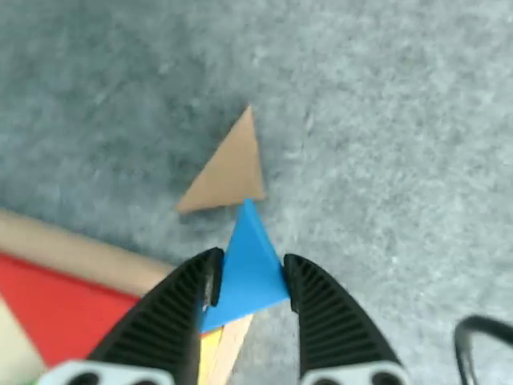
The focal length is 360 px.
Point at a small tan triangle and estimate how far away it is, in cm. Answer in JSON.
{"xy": [230, 178], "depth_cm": 13.8}
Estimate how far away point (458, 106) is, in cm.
13.7
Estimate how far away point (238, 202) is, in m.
0.141
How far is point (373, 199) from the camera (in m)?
0.143
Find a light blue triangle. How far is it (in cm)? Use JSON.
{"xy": [253, 286], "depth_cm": 11.6}
